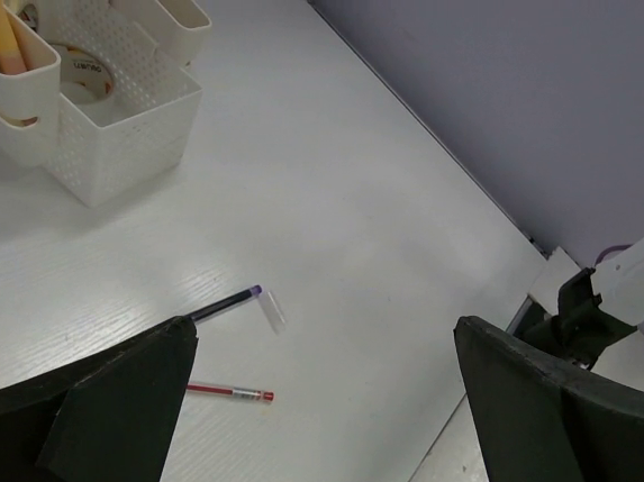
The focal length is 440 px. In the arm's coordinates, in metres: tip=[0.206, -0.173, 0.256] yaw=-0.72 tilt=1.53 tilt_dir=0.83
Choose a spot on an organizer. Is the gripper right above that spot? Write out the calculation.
Organizer: at (99, 162)
Where the gripper would land: (179, 471)
Error right in the picture ≈ -0.121 m
Error up in the picture ≈ 0.211 m
Picture right, in the arm's axes = (cos(yaw), sin(yaw)) = (cos(-0.72), sin(-0.72)) = (0.752, -0.659)
Picture up, in the arm's axes = (-sin(yaw), cos(yaw)) = (0.659, 0.752)
Move = error right · picture right + error up · picture up = -0.121 · (0.752, -0.659) + 0.211 · (0.659, 0.752) = (0.048, 0.238) m
Goal = tip + move = (0.206, -0.173) + (0.048, 0.238) = (0.254, 0.065) m
Length of the move = √(0.048² + 0.238²) = 0.243 m
Lined up (within 0.02 m)? 0.243 ≥ 0.02, so no
